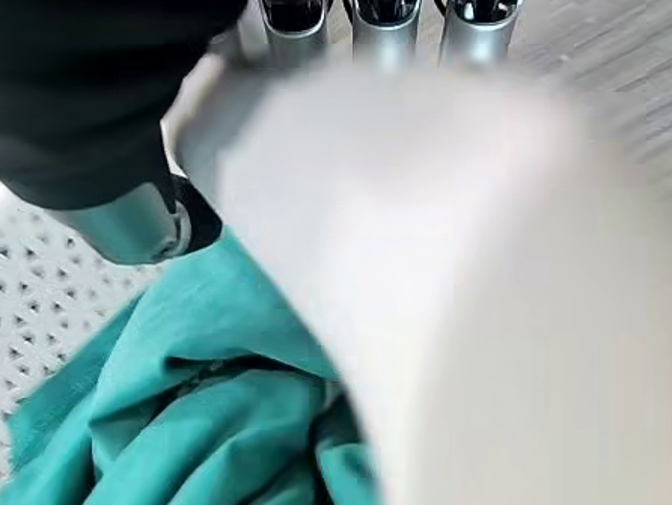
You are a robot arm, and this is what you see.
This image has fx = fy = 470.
[request] Which has more distance from the camera: the spot at column 645, row 299 or the spot at column 151, row 211?
[reply] The spot at column 151, row 211.
[request] depth of the spot at column 500, row 32
[reply] 10.0 cm.
[request] Less than 6 cm between the lens and the spot at column 243, row 115? True or false?
[reply] False.
[request] please estimate depth for the spot at column 222, row 181
[reply] 8.5 cm.
